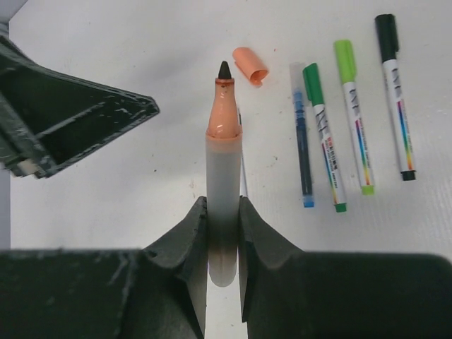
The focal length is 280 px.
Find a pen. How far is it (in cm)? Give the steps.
Position in the image: (385, 21)
Edge pixels: (384, 14), (406, 180)
Size in pixels = √((406 - 384)² + (180 - 14)²) = 167 px
Actual size ≈ 13.8 cm
Distance from the camera = focal length × actual size / size in pixels = 280 × 13.8 / 167 = 23.1 cm
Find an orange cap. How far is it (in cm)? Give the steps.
Position in the image: (248, 63)
Edge pixels: (236, 49), (262, 78)
Size in pixels = √((262 - 236)² + (78 - 49)²) = 39 px
Actual size ≈ 4.2 cm
Distance from the camera = focal length × actual size / size in pixels = 280 × 4.2 / 39 = 30.2 cm
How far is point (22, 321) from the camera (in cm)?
2.9
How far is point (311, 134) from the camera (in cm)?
26.3
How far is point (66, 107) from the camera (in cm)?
17.5
